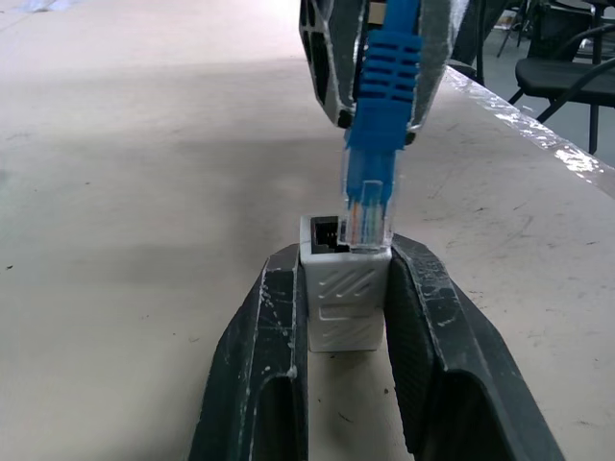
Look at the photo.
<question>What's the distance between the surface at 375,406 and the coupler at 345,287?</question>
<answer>I get 28mm.</answer>
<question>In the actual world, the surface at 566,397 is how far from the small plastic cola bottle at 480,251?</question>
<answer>The camera can't see the small plastic cola bottle from here.</answer>
